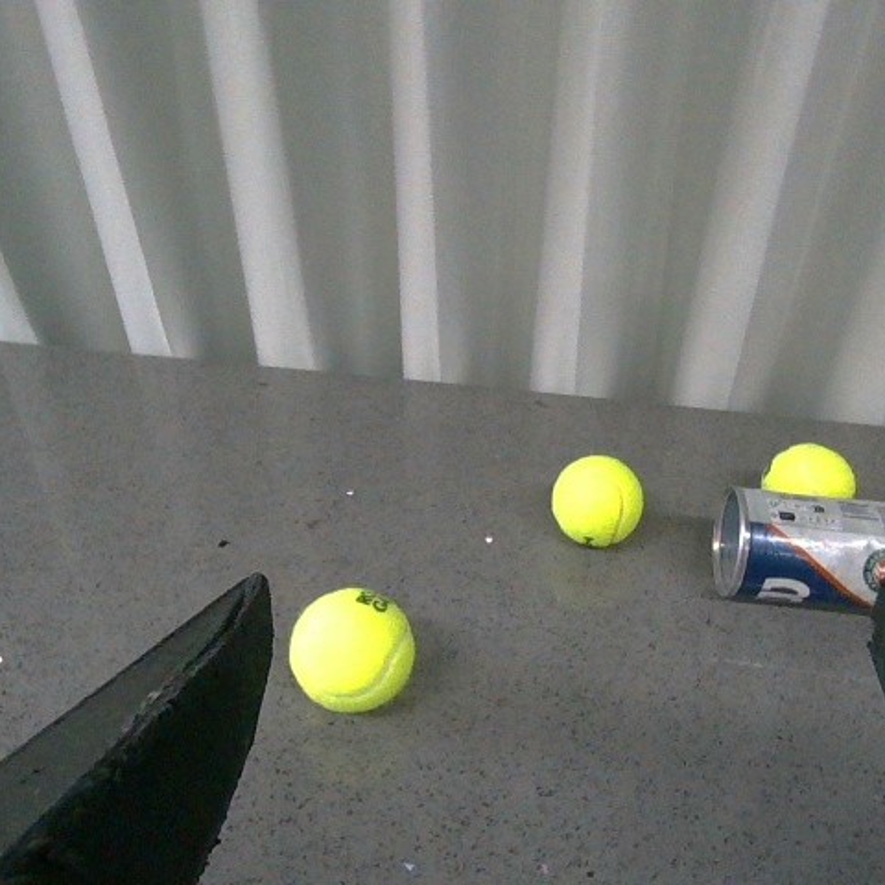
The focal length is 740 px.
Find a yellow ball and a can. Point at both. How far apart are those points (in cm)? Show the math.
Yellow ball: at (349, 637), depth: about 37.6 cm
Can: at (784, 548), depth: about 46.8 cm
Gap across the image: about 26.1 cm
Depth gap = 46.8 - 37.6 = 9.2 cm
Total distance = sqrt(gap across the image^2 + depth gap^2) = sqrt(26.1^2 + 9.2^2) = 27.7 cm
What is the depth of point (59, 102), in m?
0.646
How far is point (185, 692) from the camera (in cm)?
7.6
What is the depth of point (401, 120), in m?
0.616
